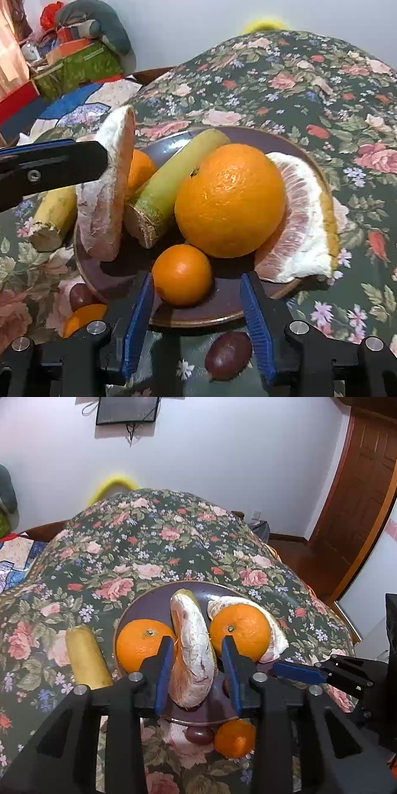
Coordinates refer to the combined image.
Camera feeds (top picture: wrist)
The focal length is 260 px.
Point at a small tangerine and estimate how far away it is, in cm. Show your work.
Pixel: (182, 274)
Opposite edges: (177, 245), (188, 307)
Span in pixels = √((188 − 177)² + (307 − 245)²) = 63 px
Physical span ≈ 3.4 cm
Distance = focal length × physical span / span in pixels = 260 × 3.4 / 63 = 14.0 cm
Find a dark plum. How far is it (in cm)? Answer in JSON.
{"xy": [228, 355], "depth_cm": 11.0}
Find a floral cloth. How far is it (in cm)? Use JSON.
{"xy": [391, 172], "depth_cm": 19.4}
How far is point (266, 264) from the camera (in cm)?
13.8
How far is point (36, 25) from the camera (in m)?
1.326
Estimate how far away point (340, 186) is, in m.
0.184
